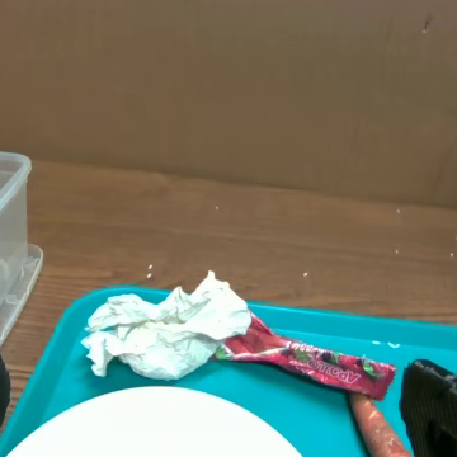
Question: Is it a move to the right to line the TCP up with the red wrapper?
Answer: yes

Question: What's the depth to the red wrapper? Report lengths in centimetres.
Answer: 28.3 centimetres

